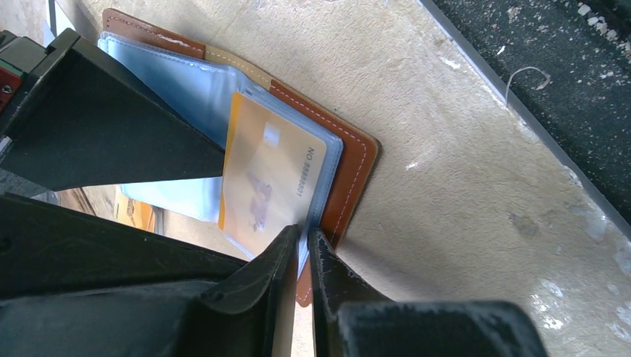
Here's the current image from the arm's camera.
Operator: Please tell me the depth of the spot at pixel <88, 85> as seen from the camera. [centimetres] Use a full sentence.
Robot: The distance between the lens and the spot at pixel <88, 85> is 12.5 cm.
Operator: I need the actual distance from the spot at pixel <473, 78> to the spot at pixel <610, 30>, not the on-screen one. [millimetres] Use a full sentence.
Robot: The spot at pixel <610, 30> lies at a distance from the spot at pixel <473, 78> of about 36 mm.
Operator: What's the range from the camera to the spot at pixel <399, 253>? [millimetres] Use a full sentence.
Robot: The camera sees the spot at pixel <399, 253> at a depth of 129 mm.
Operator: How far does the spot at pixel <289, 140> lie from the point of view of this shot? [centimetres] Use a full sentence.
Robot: The distance from the camera to the spot at pixel <289, 140> is 13.5 cm.
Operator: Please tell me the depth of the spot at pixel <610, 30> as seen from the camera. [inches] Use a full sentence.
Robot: Looking through the camera, the spot at pixel <610, 30> is about 3.4 in away.
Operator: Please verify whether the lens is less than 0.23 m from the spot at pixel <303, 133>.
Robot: yes
